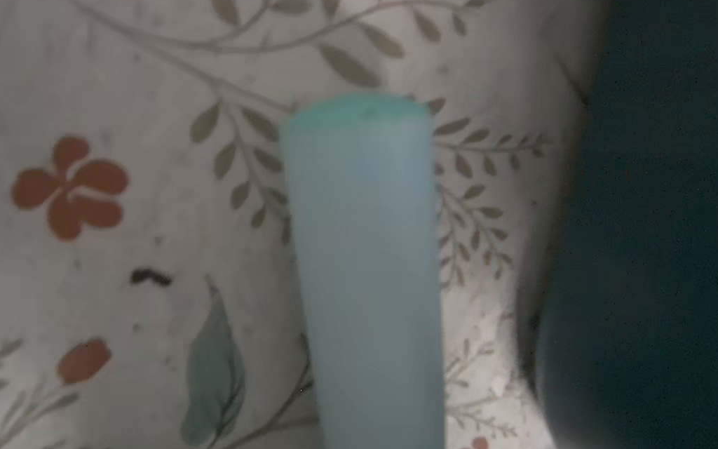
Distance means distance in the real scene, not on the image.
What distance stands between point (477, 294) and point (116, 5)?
0.088m

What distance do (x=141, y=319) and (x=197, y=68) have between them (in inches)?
1.73

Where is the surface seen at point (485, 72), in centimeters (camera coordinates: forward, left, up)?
(9.9, -2.6, 2.9)

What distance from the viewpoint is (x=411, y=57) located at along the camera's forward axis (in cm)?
9.3

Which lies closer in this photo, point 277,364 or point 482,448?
point 277,364

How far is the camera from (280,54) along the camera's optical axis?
8.5 cm

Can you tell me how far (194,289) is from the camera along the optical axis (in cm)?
8.8

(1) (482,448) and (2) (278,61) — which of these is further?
(1) (482,448)

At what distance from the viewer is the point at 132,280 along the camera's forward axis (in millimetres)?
84

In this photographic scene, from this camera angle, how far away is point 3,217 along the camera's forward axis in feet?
0.247

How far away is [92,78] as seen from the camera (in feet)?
0.249

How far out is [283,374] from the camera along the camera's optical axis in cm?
9.7

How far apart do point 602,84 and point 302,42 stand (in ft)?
0.204

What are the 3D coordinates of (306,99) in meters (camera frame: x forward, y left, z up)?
(0.088, 0.010, 0.022)

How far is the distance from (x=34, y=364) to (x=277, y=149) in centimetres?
5.6

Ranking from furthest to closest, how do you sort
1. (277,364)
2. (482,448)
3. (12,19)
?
(482,448)
(277,364)
(12,19)

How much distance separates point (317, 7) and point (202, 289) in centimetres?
5.4

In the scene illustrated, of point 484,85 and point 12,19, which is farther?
point 484,85

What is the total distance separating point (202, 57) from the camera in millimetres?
81

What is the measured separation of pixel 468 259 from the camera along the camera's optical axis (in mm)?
105

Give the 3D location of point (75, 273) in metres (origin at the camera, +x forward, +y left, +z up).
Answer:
(0.080, 0.050, -0.008)

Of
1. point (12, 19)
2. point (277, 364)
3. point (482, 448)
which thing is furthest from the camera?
point (482, 448)

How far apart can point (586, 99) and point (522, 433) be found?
7.6 cm
